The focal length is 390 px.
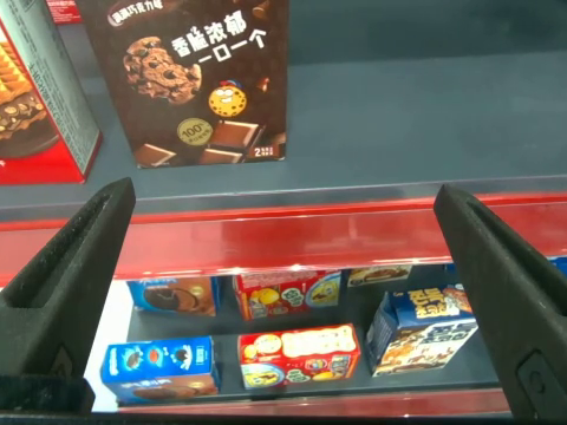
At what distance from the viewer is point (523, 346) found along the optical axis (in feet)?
0.29

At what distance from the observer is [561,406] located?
7.7 centimetres

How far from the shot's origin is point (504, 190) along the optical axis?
0.750ft

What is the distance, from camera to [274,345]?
0.46 m

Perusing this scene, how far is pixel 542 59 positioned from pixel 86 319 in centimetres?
35.3

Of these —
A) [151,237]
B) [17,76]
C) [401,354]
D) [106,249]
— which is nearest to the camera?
[106,249]

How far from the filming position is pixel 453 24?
33.7 cm

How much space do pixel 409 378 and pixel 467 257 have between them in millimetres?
453

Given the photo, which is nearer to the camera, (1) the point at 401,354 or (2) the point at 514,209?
(2) the point at 514,209

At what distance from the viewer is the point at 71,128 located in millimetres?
202

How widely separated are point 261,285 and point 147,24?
38.0 cm

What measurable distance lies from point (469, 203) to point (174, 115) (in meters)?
0.14

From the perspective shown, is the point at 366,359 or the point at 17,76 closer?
the point at 17,76

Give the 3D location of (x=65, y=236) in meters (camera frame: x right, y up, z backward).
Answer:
(-0.054, -0.006, -0.092)

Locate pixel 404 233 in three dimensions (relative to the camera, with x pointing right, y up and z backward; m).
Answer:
(0.067, -0.012, -0.222)

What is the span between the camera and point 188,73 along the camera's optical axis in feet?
0.59

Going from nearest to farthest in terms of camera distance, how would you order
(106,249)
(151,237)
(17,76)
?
(106,249) < (17,76) < (151,237)

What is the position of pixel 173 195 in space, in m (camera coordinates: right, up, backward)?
(-0.061, 0.010, -0.211)

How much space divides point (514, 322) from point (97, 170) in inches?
8.47

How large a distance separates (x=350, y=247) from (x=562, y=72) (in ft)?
0.71

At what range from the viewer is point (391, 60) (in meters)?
0.30

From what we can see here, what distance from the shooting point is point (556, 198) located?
0.22 meters

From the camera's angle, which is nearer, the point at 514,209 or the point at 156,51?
the point at 156,51
